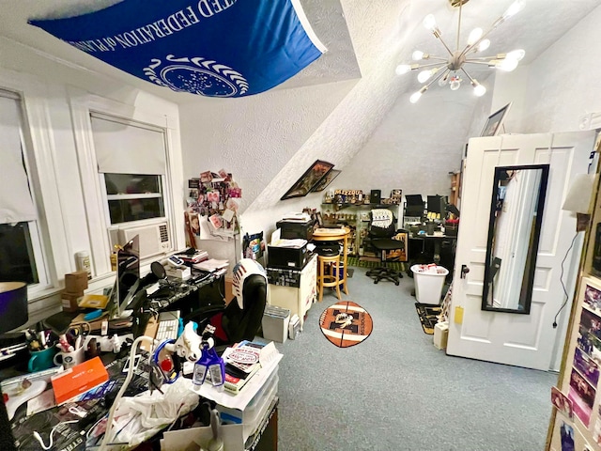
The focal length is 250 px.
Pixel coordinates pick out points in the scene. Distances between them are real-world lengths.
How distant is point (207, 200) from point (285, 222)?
0.98m

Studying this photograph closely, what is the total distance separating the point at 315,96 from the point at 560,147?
1.86 meters

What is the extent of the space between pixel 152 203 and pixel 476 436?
311cm

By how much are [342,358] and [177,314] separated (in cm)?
148

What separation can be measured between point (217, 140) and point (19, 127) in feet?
4.33

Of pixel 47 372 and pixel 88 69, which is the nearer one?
pixel 47 372

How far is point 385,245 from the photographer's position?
4.04 metres

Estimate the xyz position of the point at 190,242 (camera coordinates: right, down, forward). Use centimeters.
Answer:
(-124, 20, 280)

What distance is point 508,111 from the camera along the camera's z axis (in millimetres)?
2893

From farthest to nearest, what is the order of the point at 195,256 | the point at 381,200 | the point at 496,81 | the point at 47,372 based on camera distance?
the point at 381,200 → the point at 496,81 → the point at 195,256 → the point at 47,372

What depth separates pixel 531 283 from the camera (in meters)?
2.01

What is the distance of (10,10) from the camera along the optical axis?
1157 mm

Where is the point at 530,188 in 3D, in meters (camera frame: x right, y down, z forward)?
(1.80, -0.29, 1.95)

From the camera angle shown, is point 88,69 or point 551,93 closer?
point 88,69

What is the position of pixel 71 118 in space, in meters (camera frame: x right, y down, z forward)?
(-1.58, -0.73, 1.72)

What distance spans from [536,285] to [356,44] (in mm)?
2277

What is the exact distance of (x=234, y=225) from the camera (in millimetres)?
2619

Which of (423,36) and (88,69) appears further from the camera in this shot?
(423,36)

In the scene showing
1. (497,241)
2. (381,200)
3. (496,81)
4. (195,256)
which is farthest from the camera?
(381,200)

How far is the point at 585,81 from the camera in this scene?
198 centimetres

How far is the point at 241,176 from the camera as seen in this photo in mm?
2529

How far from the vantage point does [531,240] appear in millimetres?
1979

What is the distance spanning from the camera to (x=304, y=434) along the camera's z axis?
1589mm
